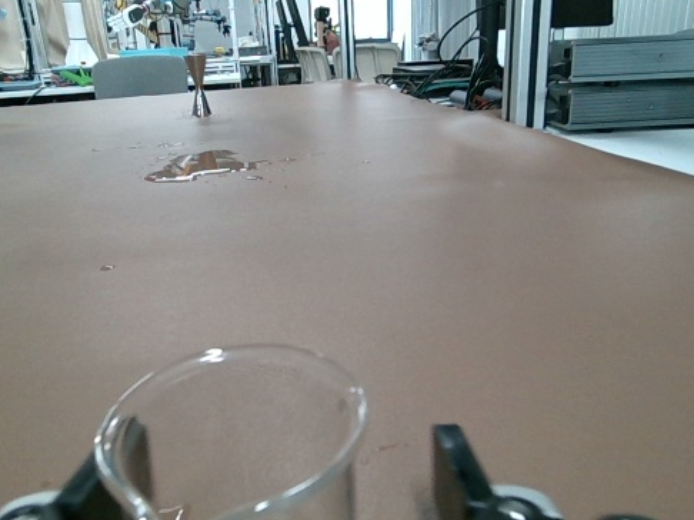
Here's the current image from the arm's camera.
required lateral move for the cup near [227, 450]:
left
remaining stroke from the jaw tips to the cup near [227, 450]:
1.4 centimeters
